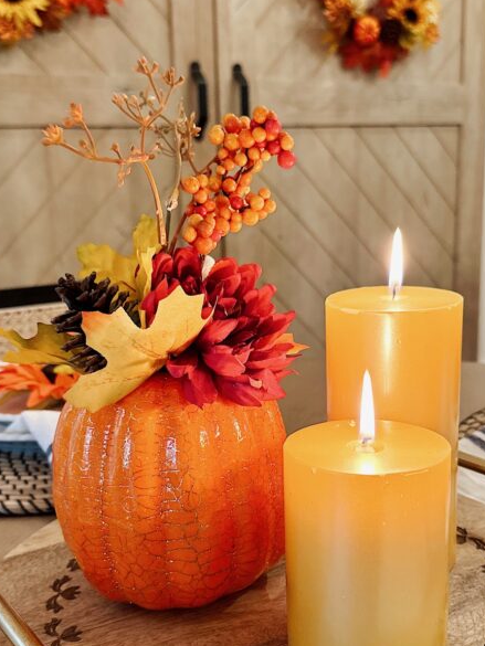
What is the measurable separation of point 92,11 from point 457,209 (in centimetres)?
160

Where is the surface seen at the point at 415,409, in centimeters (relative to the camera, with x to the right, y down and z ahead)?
(11, 5, 54)

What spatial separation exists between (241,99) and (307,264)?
0.62 meters

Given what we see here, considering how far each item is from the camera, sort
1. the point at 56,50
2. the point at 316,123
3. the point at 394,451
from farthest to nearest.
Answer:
1. the point at 316,123
2. the point at 56,50
3. the point at 394,451

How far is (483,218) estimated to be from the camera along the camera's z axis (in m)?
3.54

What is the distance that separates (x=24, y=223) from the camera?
257 cm

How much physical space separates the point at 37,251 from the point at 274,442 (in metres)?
2.16

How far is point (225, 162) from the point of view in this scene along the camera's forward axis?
1.66ft

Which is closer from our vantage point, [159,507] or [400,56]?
[159,507]

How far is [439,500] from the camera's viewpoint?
43 centimetres

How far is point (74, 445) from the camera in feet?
1.76

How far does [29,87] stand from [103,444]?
215cm

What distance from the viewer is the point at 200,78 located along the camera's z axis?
268 cm

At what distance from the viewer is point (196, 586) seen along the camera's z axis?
1.73 ft

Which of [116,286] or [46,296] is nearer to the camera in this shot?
[116,286]

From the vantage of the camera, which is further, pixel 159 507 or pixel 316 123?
pixel 316 123

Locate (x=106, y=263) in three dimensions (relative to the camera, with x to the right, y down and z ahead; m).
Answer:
(-0.09, -0.04, 0.57)

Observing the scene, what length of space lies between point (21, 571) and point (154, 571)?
135 mm

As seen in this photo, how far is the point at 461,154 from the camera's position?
334cm

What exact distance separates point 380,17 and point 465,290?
1111 millimetres

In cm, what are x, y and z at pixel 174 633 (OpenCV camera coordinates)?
(-4, 19, 52)

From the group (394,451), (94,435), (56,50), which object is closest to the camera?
(394,451)

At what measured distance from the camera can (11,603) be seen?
1.84 feet
